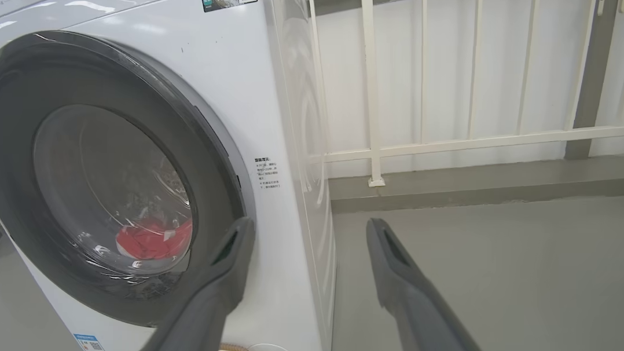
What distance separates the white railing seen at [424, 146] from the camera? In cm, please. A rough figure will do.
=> 126 cm.
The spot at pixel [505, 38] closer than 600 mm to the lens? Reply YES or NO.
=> NO.
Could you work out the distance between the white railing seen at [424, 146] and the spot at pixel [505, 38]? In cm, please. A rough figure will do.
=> 52 cm.
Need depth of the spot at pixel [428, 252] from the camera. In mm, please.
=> 922 mm.
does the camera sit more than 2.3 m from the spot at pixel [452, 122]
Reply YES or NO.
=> NO.
